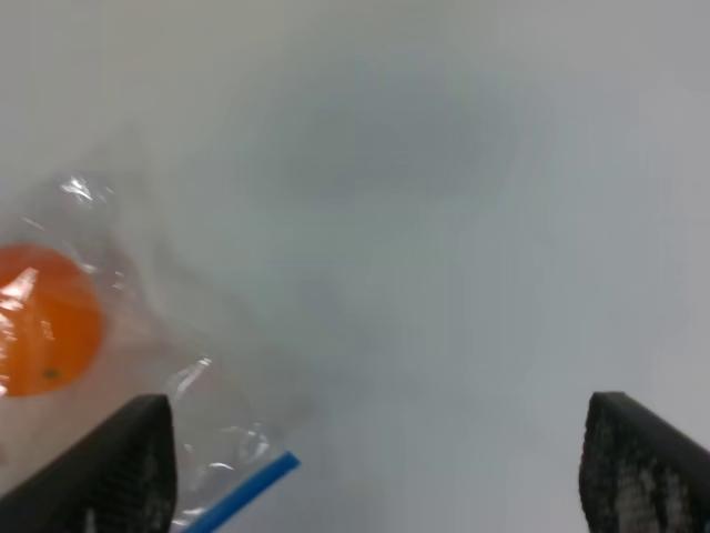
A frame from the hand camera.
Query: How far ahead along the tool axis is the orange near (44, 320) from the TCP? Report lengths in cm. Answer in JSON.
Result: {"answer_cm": 20.2}
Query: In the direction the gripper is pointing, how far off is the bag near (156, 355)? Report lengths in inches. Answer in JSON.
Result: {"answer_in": 8.5}
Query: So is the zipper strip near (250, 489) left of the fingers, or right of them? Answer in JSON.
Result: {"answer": "left"}
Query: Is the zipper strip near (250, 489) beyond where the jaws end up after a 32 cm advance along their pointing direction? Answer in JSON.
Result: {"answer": false}
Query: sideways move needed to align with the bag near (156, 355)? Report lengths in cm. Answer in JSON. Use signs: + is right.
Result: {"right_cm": -10.8}
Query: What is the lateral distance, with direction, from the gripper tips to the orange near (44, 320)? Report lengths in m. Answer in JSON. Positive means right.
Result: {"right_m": -0.157}
